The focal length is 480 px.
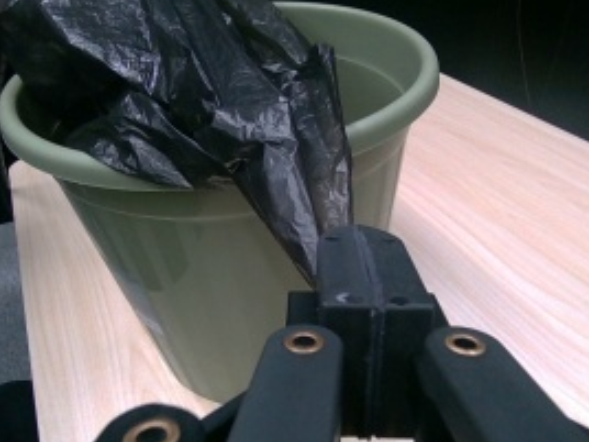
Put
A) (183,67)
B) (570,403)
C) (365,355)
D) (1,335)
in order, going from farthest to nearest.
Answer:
1. (1,335)
2. (570,403)
3. (183,67)
4. (365,355)

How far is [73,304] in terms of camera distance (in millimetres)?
390

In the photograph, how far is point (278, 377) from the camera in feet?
0.21

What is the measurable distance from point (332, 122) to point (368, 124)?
0.095ft

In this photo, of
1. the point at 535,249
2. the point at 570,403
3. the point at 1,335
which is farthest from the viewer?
the point at 1,335

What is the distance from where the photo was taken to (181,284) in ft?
0.73

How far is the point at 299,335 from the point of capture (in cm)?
7.3

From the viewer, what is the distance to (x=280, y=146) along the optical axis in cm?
15.3

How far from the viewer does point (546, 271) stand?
1.269 feet

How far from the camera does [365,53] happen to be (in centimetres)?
30.6

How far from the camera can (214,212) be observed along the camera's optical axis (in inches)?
7.42

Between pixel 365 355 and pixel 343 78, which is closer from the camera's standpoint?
pixel 365 355

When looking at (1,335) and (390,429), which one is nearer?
(390,429)

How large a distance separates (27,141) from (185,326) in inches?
4.49

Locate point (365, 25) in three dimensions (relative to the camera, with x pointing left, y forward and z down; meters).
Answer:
(-0.045, 0.301, -0.123)

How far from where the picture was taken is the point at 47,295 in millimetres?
401

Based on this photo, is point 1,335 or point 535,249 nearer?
point 535,249

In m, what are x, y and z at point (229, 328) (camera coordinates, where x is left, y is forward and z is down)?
(0.032, 0.241, 0.054)

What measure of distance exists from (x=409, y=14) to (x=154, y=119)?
5.048 ft

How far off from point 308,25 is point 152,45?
0.557ft

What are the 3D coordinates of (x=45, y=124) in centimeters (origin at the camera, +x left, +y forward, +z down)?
(12.4, 24.2, -4.8)

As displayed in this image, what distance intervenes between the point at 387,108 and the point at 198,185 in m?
0.08

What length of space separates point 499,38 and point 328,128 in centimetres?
177.9
